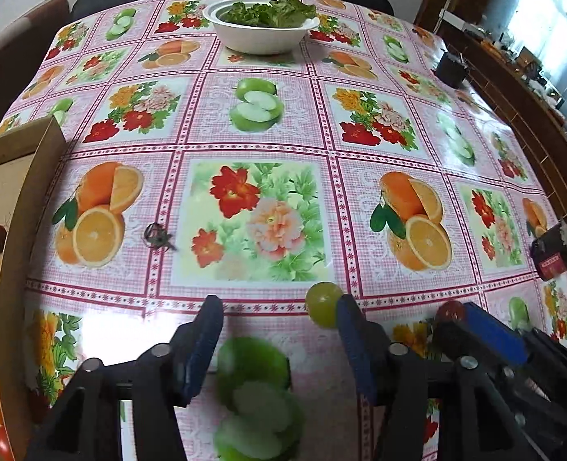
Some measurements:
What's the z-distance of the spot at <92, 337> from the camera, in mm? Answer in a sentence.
The range from the camera to the spot at <92, 337> is 110 millimetres.

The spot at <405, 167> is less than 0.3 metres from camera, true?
Yes.

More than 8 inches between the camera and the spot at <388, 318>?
No.

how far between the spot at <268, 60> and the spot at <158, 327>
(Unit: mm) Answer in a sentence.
Taking depth into account, the spot at <268, 60> and the spot at <158, 327> are 299 millimetres apart.

